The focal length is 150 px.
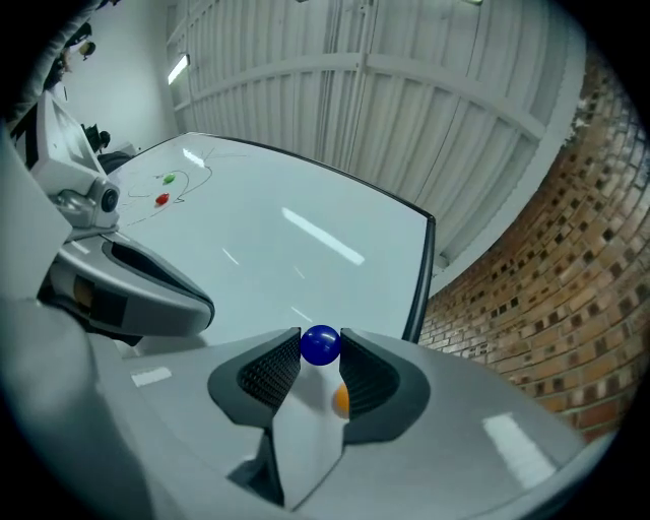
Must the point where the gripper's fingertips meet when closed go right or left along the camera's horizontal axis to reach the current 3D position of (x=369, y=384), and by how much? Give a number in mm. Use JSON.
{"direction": "right", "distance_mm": 32}

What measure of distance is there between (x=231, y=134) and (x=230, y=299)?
9.614ft

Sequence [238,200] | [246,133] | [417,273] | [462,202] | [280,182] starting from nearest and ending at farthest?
[417,273], [238,200], [280,182], [462,202], [246,133]

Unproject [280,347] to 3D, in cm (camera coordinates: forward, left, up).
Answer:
(8.3, 2.6, -5.5)

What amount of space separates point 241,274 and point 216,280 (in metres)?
0.03

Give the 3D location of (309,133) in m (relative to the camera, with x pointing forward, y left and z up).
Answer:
(1.333, 0.158, 1.284)

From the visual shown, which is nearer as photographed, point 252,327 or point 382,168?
point 252,327

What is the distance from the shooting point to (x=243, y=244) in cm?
17.4

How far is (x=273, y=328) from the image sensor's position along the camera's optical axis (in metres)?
0.13

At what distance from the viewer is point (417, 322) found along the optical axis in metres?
0.14

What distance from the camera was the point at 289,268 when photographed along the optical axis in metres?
0.17

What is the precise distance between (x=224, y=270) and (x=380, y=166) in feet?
4.98

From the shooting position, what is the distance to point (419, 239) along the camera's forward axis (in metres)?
0.23

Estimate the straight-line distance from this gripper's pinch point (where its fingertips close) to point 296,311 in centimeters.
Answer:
3.9

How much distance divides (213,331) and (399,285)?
204 millimetres

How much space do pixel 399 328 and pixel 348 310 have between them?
0.06 m

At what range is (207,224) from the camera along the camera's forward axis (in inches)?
7.21

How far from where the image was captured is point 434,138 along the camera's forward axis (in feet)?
2.78

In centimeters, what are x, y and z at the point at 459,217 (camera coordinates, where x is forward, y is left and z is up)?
(110.1, -122.4, 35.7)

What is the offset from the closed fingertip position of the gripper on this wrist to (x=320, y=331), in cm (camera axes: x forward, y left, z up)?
(0.3, -0.4, -0.4)

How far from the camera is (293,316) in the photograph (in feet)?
0.45

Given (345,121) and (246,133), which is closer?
(345,121)

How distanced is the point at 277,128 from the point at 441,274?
2.41 meters

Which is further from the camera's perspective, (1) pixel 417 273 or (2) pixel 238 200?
(2) pixel 238 200

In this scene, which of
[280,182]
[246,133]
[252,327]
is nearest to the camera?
[252,327]

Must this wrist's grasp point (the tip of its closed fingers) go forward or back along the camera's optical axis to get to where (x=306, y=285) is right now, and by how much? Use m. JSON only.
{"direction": "forward", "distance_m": 0.050}

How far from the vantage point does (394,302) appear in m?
0.16
